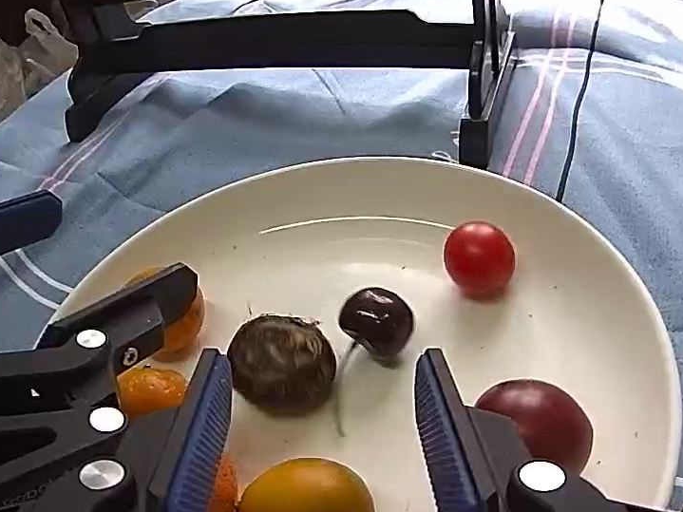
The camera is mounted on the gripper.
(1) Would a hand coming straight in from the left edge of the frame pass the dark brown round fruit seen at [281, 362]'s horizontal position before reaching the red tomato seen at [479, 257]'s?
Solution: yes
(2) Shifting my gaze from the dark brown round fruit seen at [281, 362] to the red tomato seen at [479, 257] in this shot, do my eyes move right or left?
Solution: right
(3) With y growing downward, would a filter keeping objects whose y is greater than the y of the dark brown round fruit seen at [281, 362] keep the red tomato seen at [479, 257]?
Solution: no
